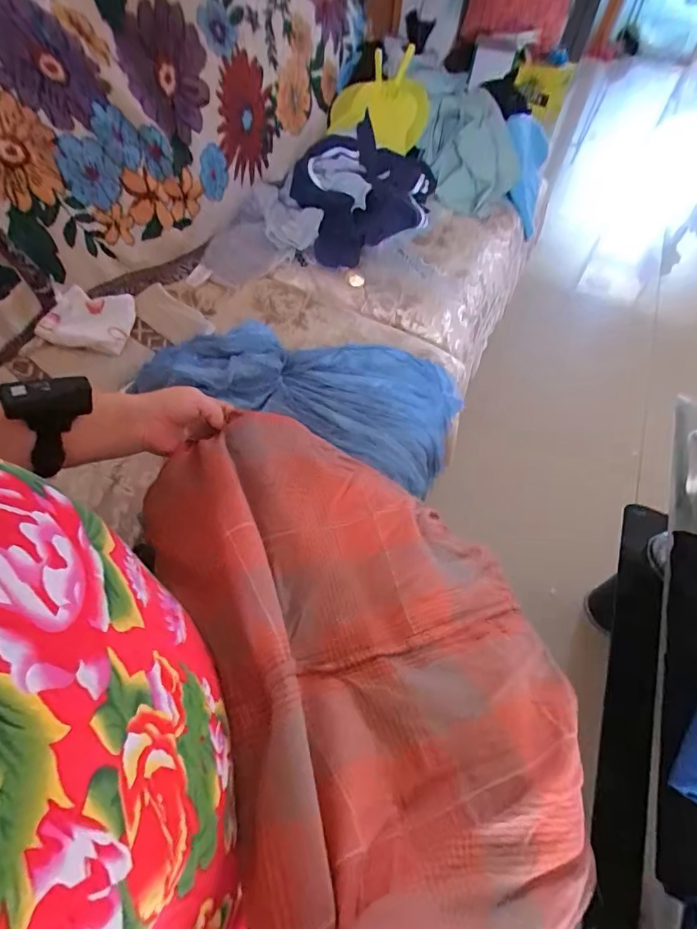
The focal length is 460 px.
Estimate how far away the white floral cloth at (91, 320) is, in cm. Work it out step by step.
Edge pixels: (39, 320), (130, 336)
True size ~ 14.9 cm
Size in the image = sqrt((130 - 39)**2 + (336 - 320)**2) = 92 px
Depth = focal length * true size / size in the image = 460 * 14.9 / 92 = 74.5 cm
